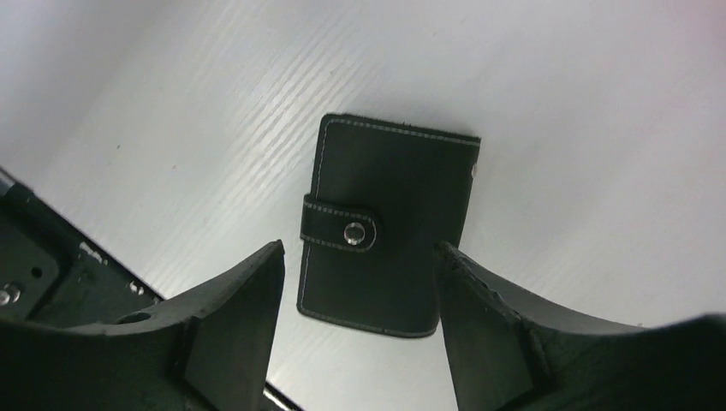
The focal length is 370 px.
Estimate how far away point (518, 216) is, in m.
0.19
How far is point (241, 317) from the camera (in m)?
0.10
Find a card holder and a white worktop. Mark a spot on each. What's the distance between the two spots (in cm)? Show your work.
Card holder: pixel (386, 227), depth ≈ 17.6 cm
White worktop: pixel (600, 104), depth ≈ 17.9 cm
Gap in the image plane ≈ 12.1 cm
Depth gap = 17.9 − 17.6 = 0.3 cm
Total distance = √(gap in the image plane² + depth gap²) = √(12.1² + 0.3²) = 12.1 cm
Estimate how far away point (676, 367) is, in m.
0.04
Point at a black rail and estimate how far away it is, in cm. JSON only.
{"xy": [35, 257], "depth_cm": 20.1}
